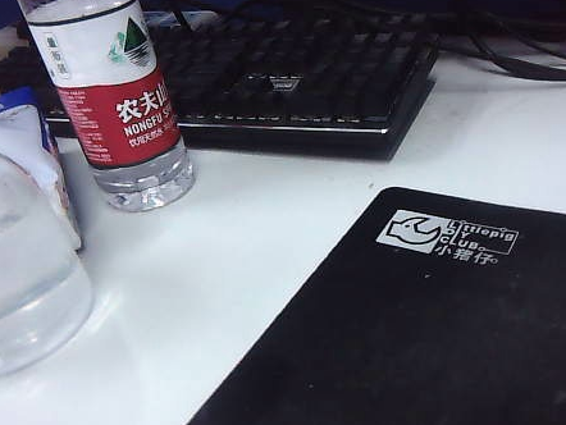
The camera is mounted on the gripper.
* **farther target (the spot at pixel 471,99, the spot at pixel 67,270):** the spot at pixel 471,99
* **the spot at pixel 328,283 z-depth:** 12.2 inches
* **lens-to-spot at pixel 55,305 distance:** 12.2 inches
* **dist the spot at pixel 55,305 to the spot at pixel 328,283:** 5.6 inches
* **the spot at pixel 36,264 range from camera:** 11.7 inches
* **the spot at pixel 229,356 depth estimate:** 11.1 inches
* **the spot at pixel 341,298 depth estimate:** 11.7 inches
* **the spot at pixel 229,356 distance from the spot at pixel 36,264:** 4.2 inches
